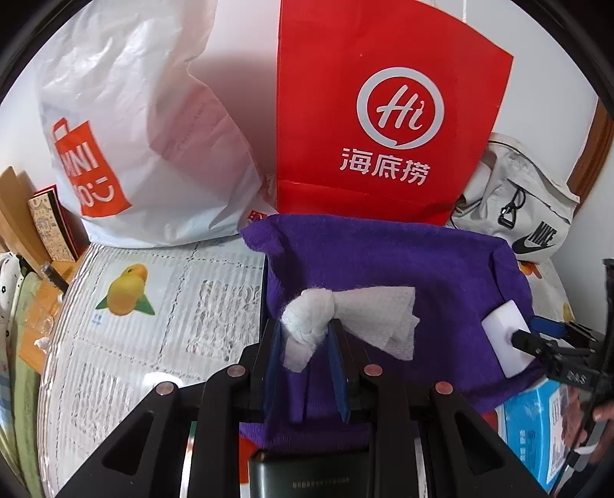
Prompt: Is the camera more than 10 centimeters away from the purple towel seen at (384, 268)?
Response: Yep

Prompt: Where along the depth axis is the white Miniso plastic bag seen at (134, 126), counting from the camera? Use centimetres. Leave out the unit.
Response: 10.3

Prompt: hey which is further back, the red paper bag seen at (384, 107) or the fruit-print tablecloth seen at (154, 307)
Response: fruit-print tablecloth

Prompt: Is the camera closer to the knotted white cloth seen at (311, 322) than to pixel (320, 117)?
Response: Yep

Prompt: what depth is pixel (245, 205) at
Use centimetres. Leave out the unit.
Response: 24.5

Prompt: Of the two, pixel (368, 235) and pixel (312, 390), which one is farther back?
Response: pixel (368, 235)

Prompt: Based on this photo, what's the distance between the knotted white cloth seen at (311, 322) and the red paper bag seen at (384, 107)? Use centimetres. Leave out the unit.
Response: 18.9

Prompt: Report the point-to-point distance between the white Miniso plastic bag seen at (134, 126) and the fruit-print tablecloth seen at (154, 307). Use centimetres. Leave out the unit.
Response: 16.5

